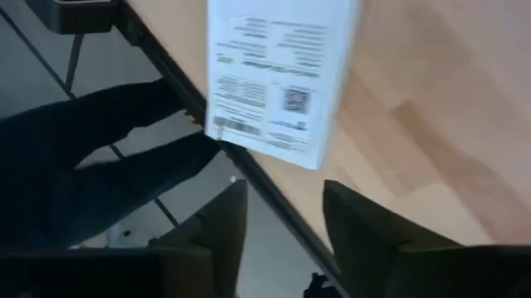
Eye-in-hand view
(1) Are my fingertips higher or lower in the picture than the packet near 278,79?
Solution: The fingertips are lower in the picture.
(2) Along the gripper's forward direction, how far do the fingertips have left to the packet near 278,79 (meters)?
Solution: About 0.063 meters along the axis.
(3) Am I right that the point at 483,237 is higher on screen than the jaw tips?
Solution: No.
